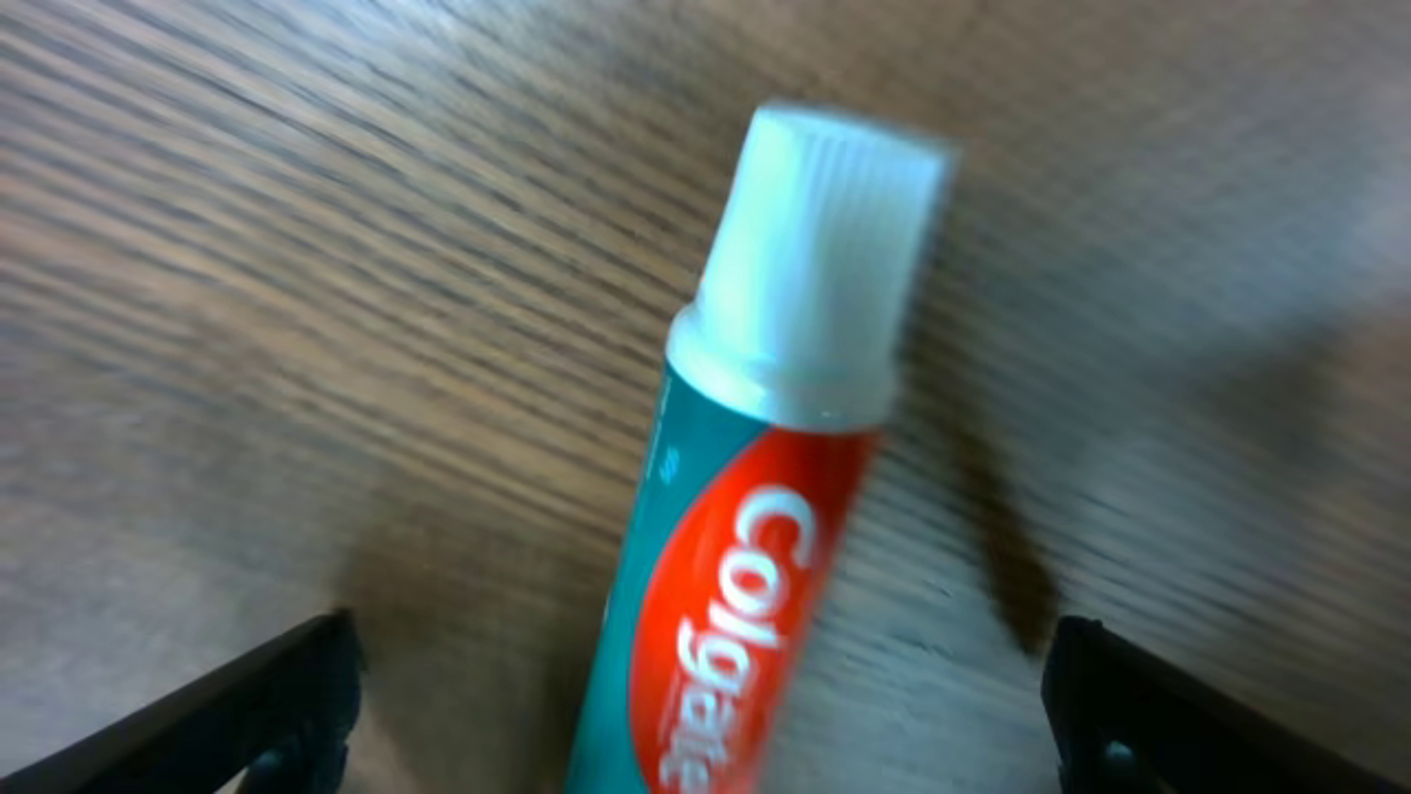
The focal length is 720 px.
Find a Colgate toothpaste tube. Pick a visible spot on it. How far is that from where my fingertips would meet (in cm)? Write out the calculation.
Where the fingertips would meet: pixel (699, 652), depth ≈ 9.5 cm
Colgate toothpaste tube: pixel (781, 342), depth ≈ 5.9 cm
Ahead = object depth - fingertip depth = 5.9 - 9.5 = -3.6 cm
Right of the fingertips ≈ 0.7 cm
Down from the fingertips ≈ -3.8 cm
Distance = sqrt(ahead^2 + right^2 + down^2) = sqrt((-3.6)^2 + 0.7^2 + (-3.8)^2) = 5.3 cm
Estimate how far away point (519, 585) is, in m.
0.094
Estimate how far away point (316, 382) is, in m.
0.081
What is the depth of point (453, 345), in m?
0.079
